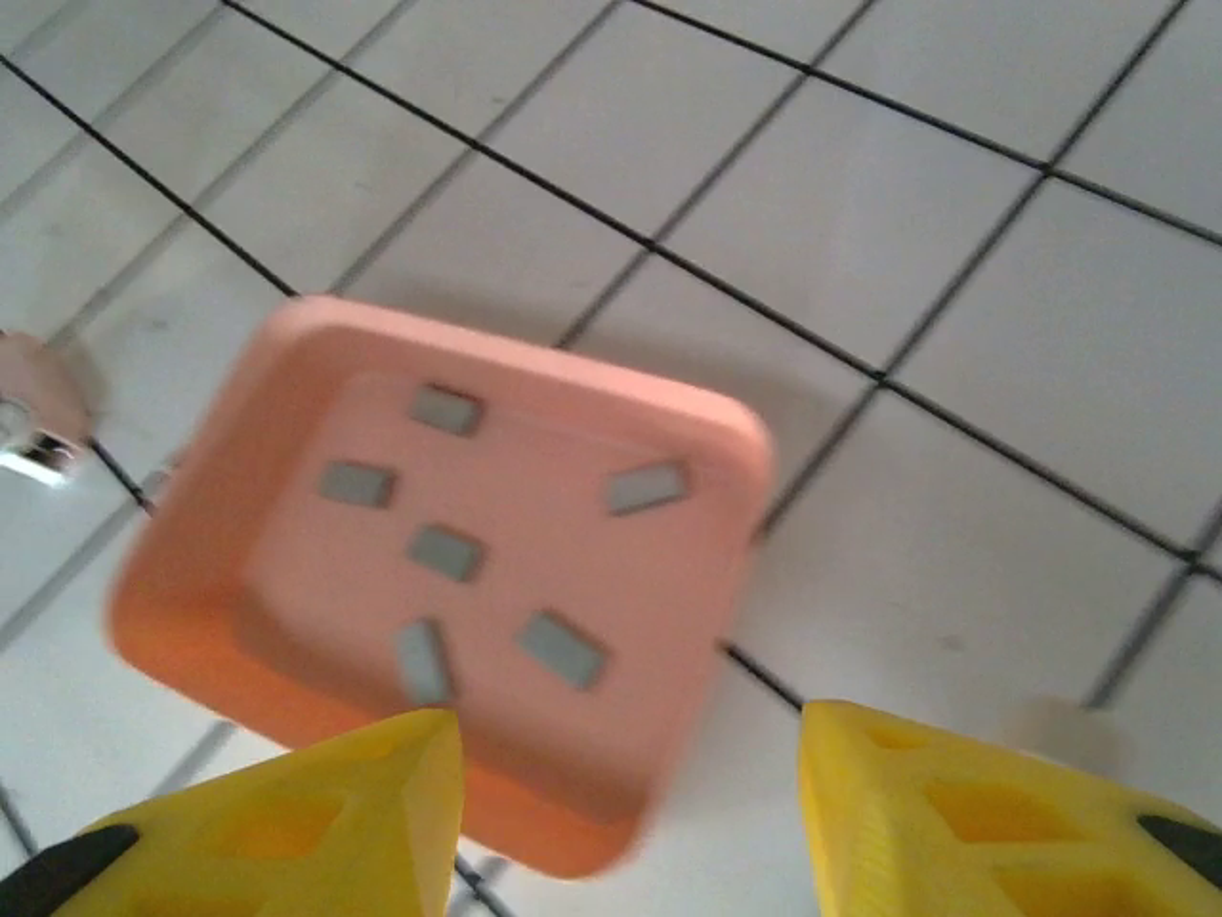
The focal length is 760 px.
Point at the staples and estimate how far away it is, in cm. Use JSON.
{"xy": [443, 554], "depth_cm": 25.3}
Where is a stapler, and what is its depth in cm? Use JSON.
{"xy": [29, 430], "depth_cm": 28.7}
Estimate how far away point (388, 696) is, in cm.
24.2
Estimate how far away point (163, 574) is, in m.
0.24
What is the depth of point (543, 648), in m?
0.23
